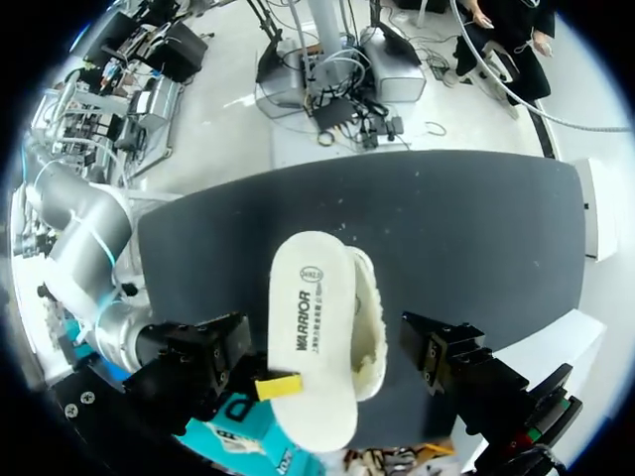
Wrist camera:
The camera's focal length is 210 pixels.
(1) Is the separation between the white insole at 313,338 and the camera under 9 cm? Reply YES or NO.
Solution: NO
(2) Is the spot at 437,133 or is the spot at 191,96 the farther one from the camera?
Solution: The spot at 191,96
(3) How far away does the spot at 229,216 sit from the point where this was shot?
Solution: 34.5 cm
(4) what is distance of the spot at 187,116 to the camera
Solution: 118.6 cm
